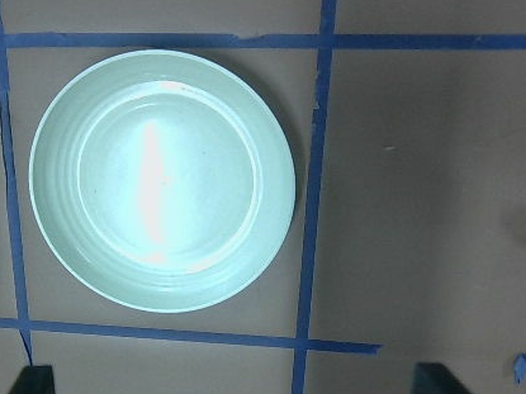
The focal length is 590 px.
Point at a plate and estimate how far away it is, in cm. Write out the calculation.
Pixel: (162, 170)
Endpoints: (66, 85), (257, 276)
Size in the image = √((257 - 66)² + (276 - 85)²) = 270 px
True size ≈ 19.6 cm
Depth = focal length × true size / size in the image = 590 × 19.6 / 270 = 42.8 cm
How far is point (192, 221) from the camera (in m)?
0.454
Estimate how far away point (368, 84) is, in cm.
41.3
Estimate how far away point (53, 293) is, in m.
0.500
